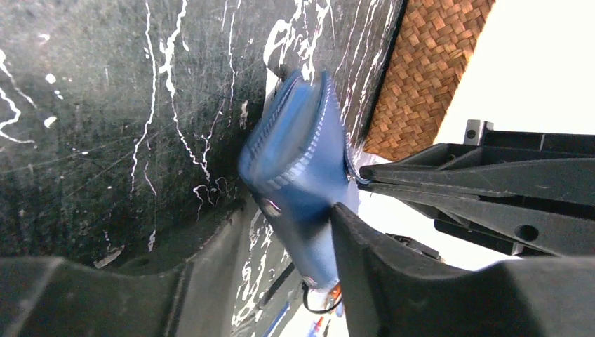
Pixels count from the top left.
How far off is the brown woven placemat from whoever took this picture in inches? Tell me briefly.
The range from the camera to the brown woven placemat is 12.1 inches.
